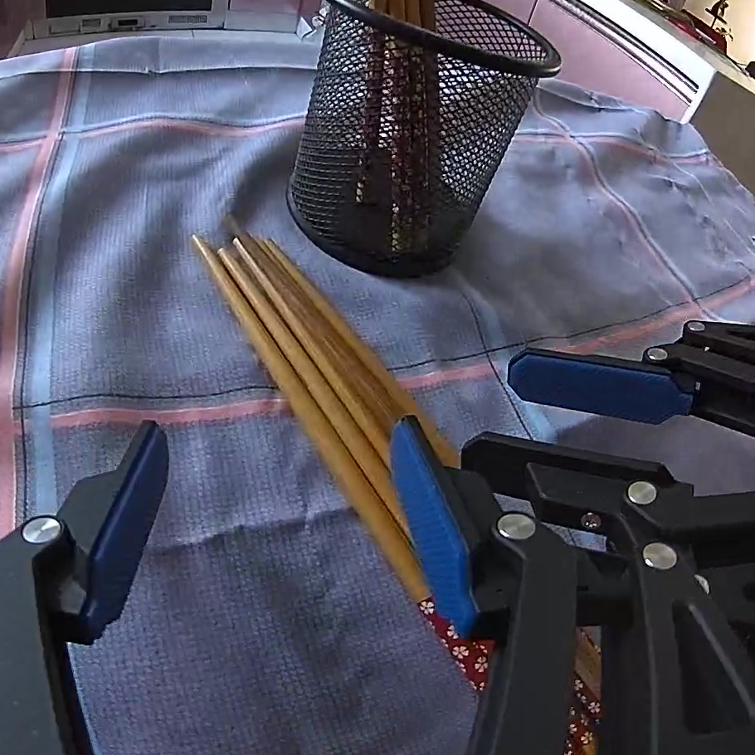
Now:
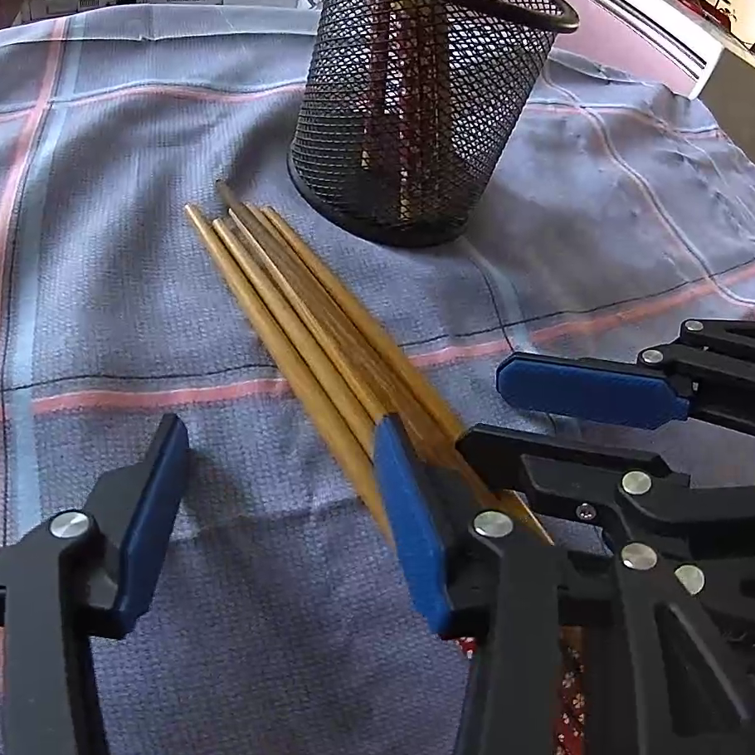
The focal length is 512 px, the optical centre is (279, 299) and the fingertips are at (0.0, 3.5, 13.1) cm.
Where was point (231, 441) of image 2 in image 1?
[233, 456]
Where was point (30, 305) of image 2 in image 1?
[46, 328]
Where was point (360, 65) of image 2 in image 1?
[356, 103]
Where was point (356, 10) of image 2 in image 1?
[352, 50]
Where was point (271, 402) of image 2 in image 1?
[271, 421]
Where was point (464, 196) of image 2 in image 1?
[452, 228]
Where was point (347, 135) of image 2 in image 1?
[342, 171]
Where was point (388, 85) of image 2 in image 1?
[382, 120]
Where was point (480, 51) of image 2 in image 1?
[467, 96]
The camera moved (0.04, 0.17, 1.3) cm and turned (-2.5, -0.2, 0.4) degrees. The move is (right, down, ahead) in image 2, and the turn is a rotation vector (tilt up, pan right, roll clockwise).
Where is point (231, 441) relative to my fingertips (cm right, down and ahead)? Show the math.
In image 1: (233, 456)
Lens distortion: small
Corrected for the turn = (233, 456) rotated by (2.5, 0.2, -0.4) degrees = (236, 432)
Shift in y = 432 - 441 = -9 px, too small to triangulate
Depth ≈ 12.8 cm
Right of the camera ≈ -1.3 cm
Down from the camera ≈ 3.7 cm
Offset = (right, down, depth) - fingertips = (-1.3, 3.7, 12.8) - (0.0, 3.5, 13.1) = (-1.3, 0.2, -0.3) cm
Would the fingertips close on that exact spot? yes
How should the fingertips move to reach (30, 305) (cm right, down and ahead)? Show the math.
In image 1: (46, 328)
Lens distortion: too large to triangulate
Depth ≈ 14.2 cm
Right of the camera ≈ -7.6 cm
Down from the camera ≈ 0.2 cm
Offset = (right, down, depth) - fingertips = (-7.6, 0.2, 14.2) - (0.0, 3.5, 13.1) = (-7.6, -3.3, 1.1) cm
Would the fingertips close on that exact spot? no
